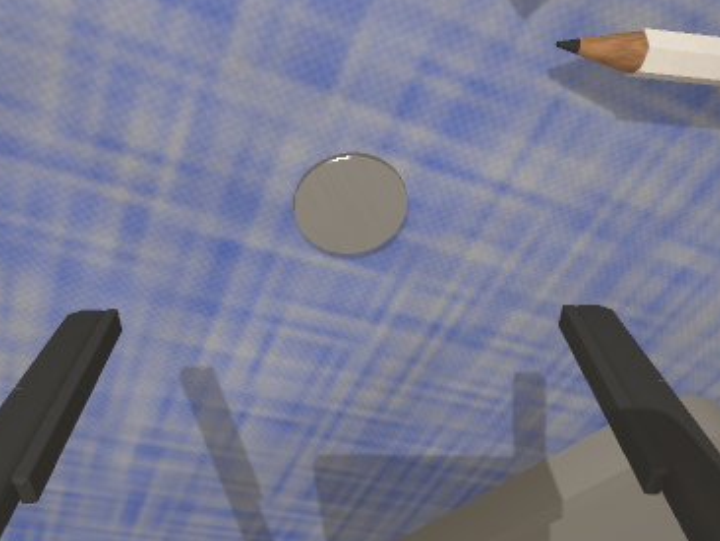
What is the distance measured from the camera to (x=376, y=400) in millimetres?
163

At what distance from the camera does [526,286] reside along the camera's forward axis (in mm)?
143

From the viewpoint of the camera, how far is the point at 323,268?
133mm

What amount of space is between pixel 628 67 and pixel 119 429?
146 millimetres

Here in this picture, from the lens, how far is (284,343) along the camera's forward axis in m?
0.146

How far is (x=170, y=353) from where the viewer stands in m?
0.144

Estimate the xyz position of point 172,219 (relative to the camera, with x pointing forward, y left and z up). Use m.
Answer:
(0.121, 0.038, 0.011)

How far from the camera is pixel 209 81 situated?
0.342 feet

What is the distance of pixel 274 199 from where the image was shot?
121 millimetres

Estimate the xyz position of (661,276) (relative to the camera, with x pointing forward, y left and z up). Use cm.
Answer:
(14.6, -7.3, -0.1)

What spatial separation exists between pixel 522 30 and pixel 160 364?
110 millimetres

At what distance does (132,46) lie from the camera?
9.9cm
